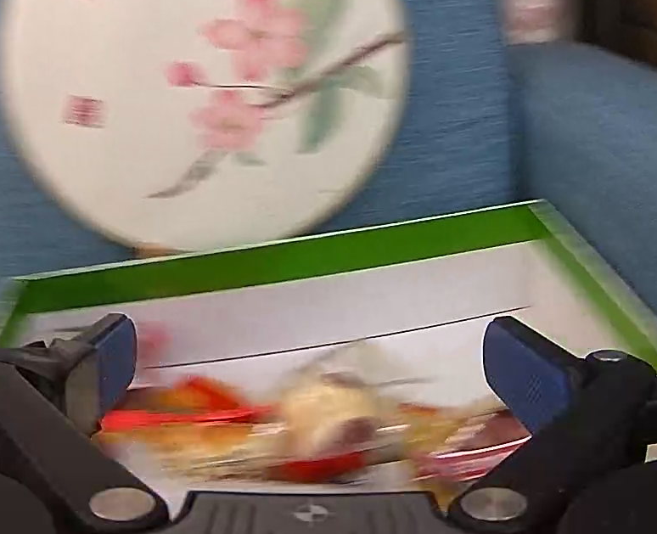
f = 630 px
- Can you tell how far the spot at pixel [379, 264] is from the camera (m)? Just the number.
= 0.319
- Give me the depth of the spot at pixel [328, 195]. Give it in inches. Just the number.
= 12.3
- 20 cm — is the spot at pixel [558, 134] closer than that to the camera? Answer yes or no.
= no
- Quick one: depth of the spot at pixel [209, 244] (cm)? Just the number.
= 31.6
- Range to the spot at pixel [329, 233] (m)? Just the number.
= 0.322
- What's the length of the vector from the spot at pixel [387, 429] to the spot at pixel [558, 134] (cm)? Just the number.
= 16.9
